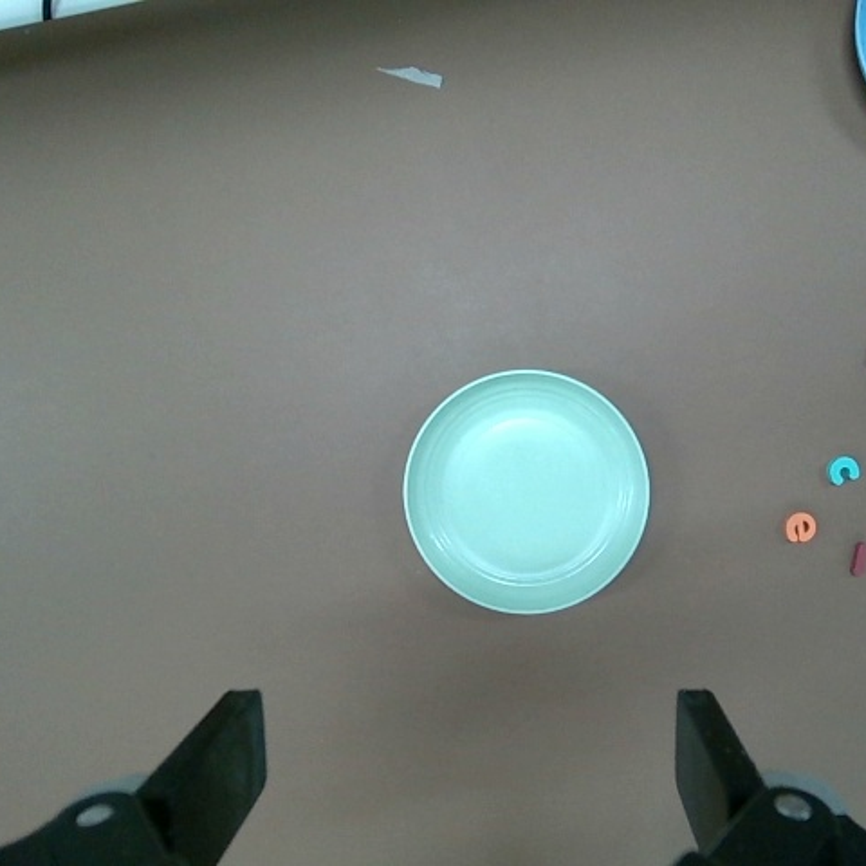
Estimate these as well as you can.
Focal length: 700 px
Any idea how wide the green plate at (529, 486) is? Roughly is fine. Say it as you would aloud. twenty centimetres
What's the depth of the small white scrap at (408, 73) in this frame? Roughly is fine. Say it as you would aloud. fifty-seven centimetres
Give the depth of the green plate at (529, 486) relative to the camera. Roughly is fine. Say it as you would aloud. fifty-eight centimetres
